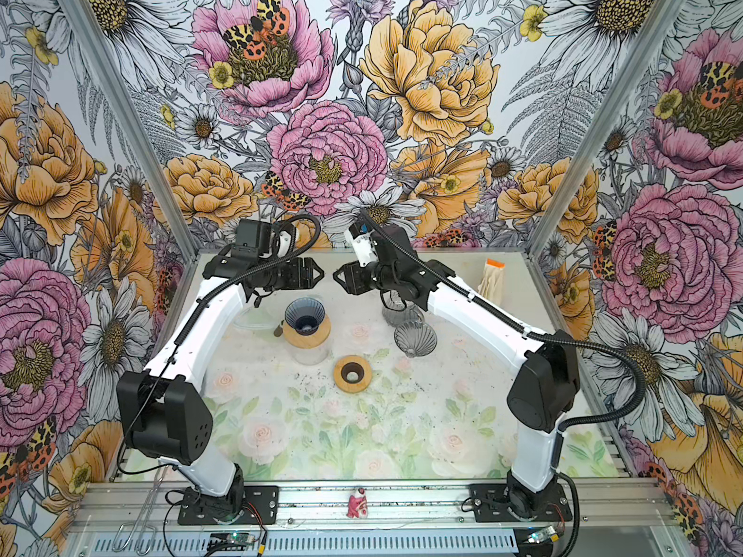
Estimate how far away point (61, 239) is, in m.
0.709
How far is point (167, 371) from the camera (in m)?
0.456
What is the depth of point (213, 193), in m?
1.103
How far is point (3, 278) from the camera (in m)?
0.589
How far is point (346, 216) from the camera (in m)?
1.174
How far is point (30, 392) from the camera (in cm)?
64.0
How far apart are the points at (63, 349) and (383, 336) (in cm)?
73.8
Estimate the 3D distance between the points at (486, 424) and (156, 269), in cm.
100.0
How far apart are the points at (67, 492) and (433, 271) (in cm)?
84.1
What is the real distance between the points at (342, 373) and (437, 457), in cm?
29.5
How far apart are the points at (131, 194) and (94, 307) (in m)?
0.319
